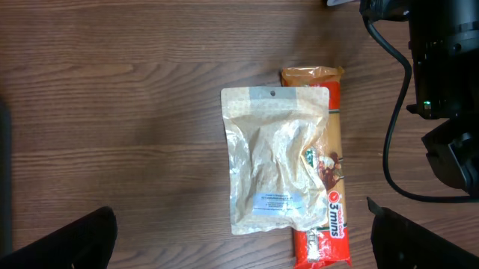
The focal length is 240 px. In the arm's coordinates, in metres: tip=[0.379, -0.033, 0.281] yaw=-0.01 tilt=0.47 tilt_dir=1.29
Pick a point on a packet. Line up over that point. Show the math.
Packet: pixel (275, 116)
Where the gripper would land: (215, 154)
Error right in the picture ≈ 0.088 m
Error up in the picture ≈ 0.062 m
Picture right, in the arm's axes = (cos(yaw), sin(yaw)) = (cos(-0.01), sin(-0.01)) = (1.000, -0.010)
Picture up, in the arm's axes = (-sin(yaw), cos(yaw)) = (0.010, 1.000)
Move = error right × picture right + error up × picture up = 0.088 × (1.000, -0.010) + 0.062 × (0.010, 1.000) = (0.089, 0.061) m
Goal = tip + move = (0.379, -0.033) + (0.089, 0.061) = (0.468, 0.028) m
Length of the move = √(0.089² + 0.061²) = 0.108 m
Already lined up (within 0.02 m)? 0.108 ≥ 0.02, so no
